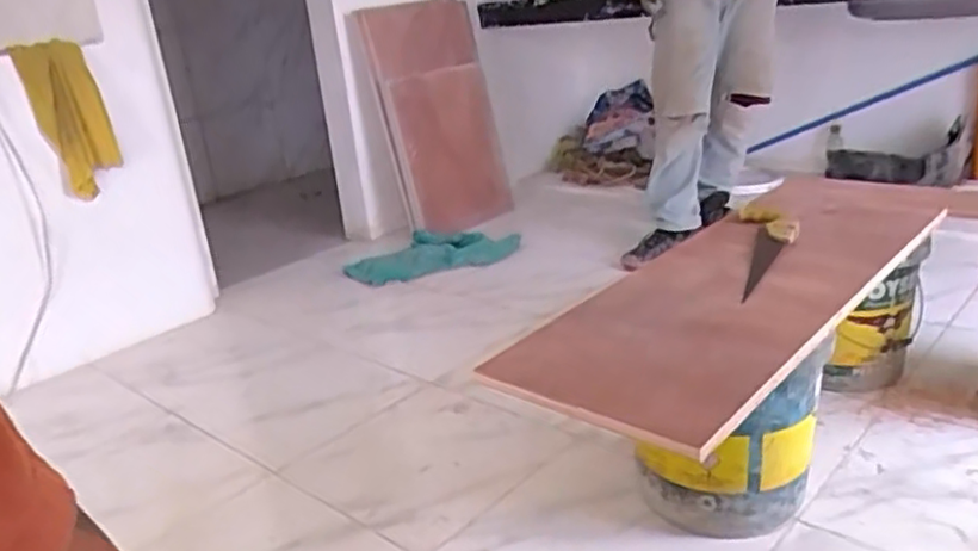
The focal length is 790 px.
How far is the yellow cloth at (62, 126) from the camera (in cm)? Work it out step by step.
Edge pixels: (30, 45), (94, 199)
Real size ≈ 36.4 cm
Size in the image = √((94 - 30)² + (199 - 45)²) = 167 px
Depth = focal length · real size / size in the image = 790 · 36.4 / 167 = 172.2 cm
